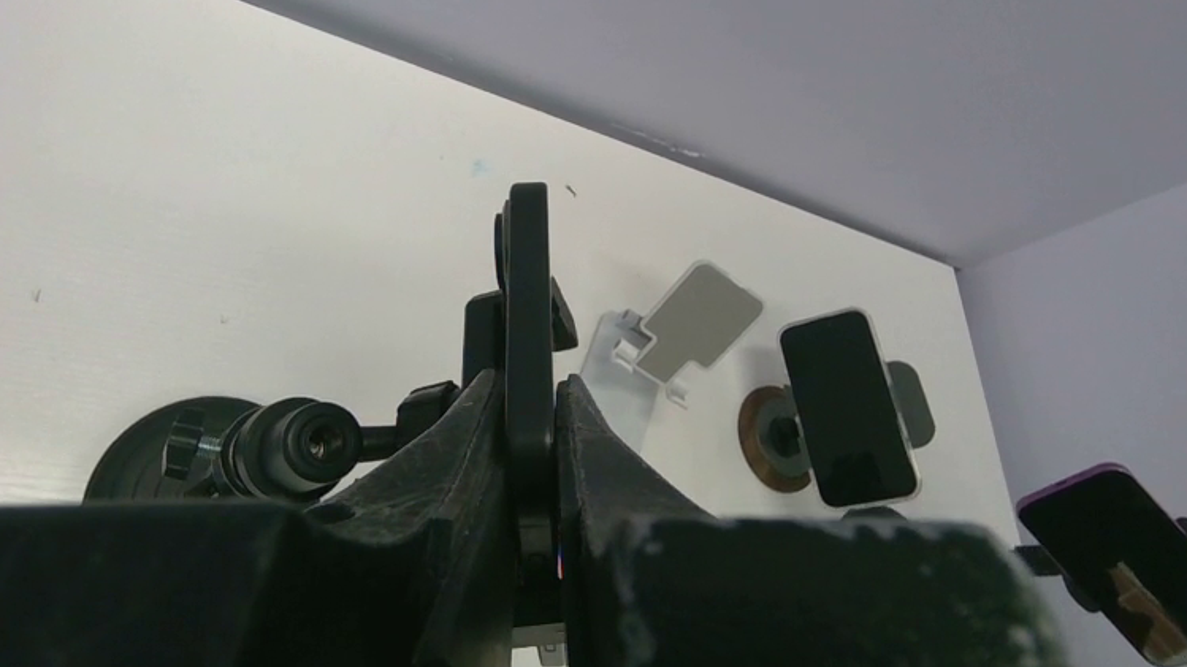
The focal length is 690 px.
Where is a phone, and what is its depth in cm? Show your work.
Pixel: (856, 444)
Opposite edges: (820, 317), (873, 502)
Apparent size = √((873 - 820)² + (502 - 317)²) = 192 px
Actual size ≈ 14.5 cm
Depth = focal length · actual size / apparent size = 690 · 14.5 / 192 = 52.1 cm
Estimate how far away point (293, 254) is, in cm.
44.0
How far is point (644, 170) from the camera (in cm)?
63.7
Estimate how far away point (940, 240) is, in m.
0.837
